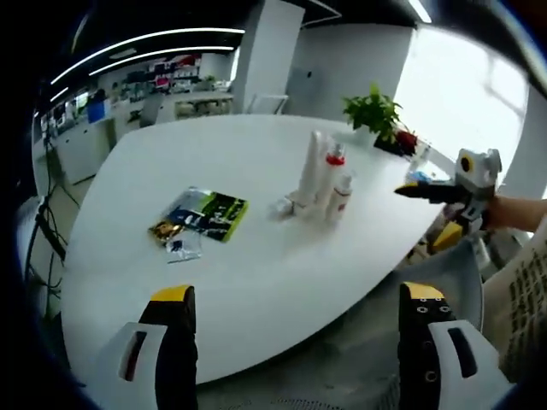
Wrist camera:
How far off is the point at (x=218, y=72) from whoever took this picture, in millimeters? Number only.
3961

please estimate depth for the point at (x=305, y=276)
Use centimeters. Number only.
27.3

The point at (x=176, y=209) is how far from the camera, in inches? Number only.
12.6

